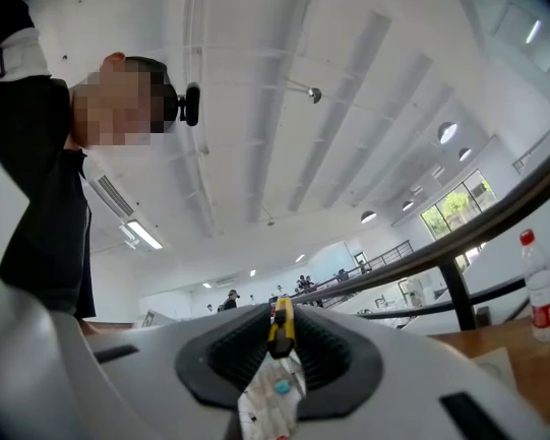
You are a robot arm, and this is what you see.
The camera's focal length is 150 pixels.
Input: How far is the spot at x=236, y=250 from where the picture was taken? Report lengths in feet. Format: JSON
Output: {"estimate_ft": 14.9}
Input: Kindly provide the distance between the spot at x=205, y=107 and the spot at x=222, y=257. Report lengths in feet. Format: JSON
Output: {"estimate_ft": 12.2}
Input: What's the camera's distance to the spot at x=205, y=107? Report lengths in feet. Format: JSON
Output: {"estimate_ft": 6.1}
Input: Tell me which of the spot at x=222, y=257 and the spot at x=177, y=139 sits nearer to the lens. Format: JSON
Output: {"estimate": "spot at x=177, y=139"}
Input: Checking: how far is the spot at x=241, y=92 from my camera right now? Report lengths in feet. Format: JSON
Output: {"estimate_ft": 6.6}
